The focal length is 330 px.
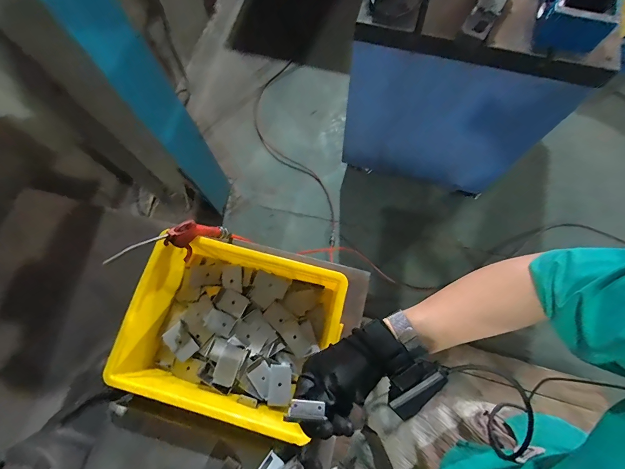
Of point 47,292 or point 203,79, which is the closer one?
point 47,292

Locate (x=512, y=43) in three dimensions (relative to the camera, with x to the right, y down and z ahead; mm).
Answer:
(455, -434, 745)

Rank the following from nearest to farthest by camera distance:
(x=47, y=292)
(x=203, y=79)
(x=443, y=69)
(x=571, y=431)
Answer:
(x=571, y=431)
(x=47, y=292)
(x=443, y=69)
(x=203, y=79)

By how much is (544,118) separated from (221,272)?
102.9 centimetres

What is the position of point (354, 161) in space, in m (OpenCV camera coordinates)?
(0.186, -0.324, 1.452)

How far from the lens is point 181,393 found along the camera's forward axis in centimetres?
52.6

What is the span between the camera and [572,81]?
2.582 feet

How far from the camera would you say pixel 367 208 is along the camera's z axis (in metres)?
1.432

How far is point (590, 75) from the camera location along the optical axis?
30.08 inches

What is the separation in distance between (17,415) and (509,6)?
4.294ft

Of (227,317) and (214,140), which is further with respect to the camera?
(214,140)

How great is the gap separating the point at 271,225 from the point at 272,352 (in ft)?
3.056

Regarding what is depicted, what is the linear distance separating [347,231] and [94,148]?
0.984 m

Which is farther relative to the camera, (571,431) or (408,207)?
(408,207)

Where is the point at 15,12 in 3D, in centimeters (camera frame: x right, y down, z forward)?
(-66.1, -49.5, 73.0)

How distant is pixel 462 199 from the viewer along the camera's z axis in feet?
4.625

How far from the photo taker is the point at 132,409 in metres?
0.548

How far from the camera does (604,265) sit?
292 mm

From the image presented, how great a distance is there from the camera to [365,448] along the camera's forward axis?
908 mm

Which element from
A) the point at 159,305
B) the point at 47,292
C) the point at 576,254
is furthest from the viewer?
the point at 47,292

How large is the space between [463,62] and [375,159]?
23.28 inches

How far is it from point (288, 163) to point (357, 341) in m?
1.266

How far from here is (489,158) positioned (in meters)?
1.223
